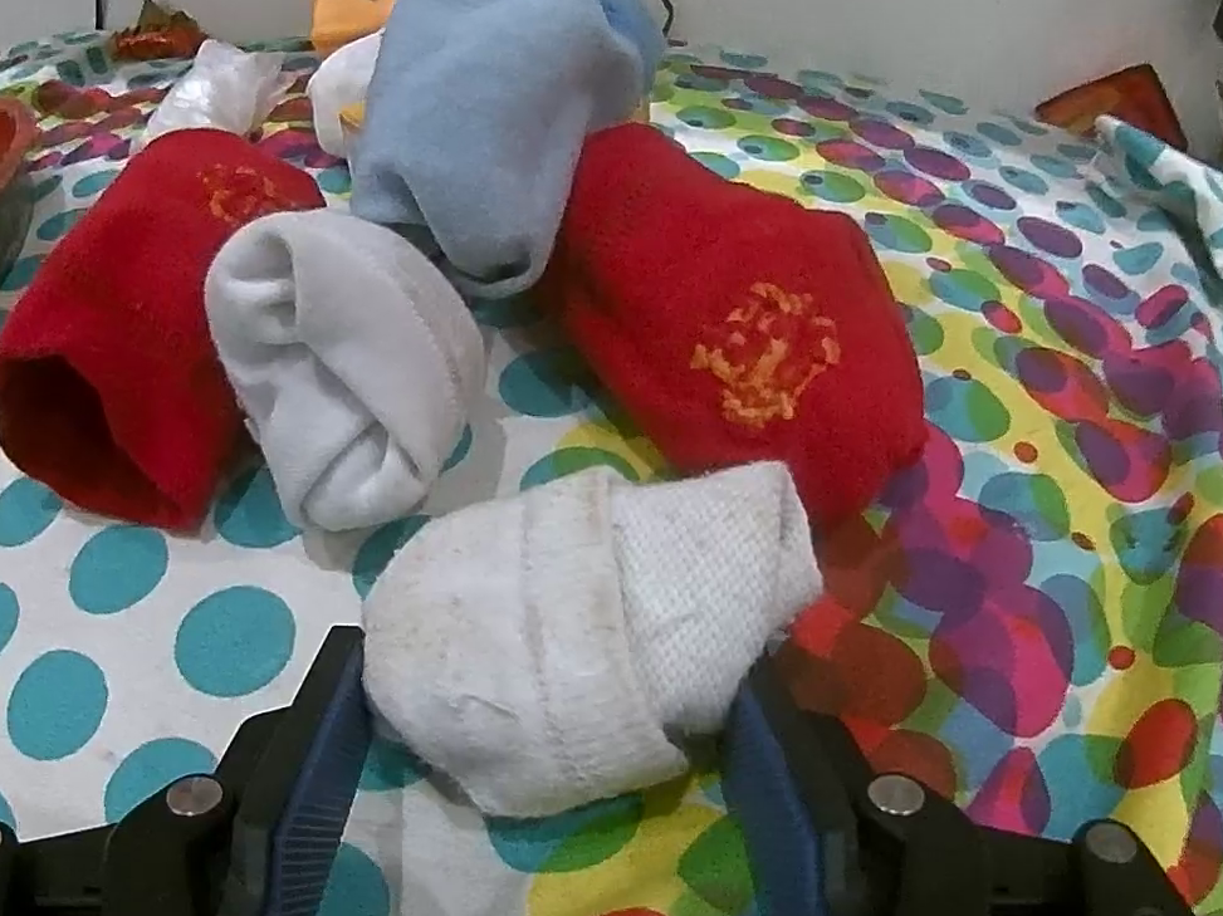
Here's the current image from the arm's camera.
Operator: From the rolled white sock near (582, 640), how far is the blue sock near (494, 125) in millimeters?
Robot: About 101 mm
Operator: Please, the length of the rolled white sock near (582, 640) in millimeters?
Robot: About 69 mm
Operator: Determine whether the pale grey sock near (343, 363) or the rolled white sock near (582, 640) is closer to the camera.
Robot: The rolled white sock
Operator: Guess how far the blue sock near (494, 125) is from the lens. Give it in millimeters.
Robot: About 144 mm
